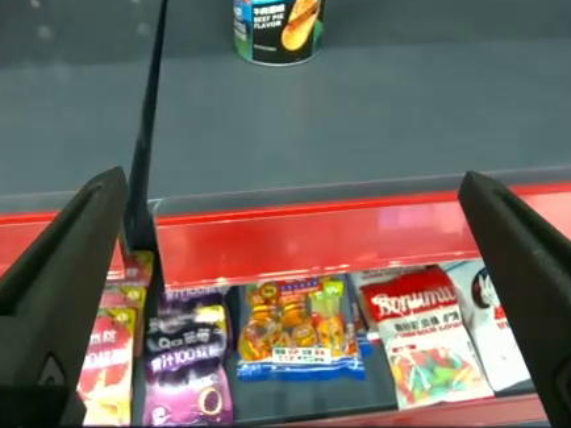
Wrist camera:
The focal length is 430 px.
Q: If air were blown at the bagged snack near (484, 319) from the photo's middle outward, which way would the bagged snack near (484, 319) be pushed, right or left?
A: right
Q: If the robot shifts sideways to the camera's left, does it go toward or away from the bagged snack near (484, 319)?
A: away from
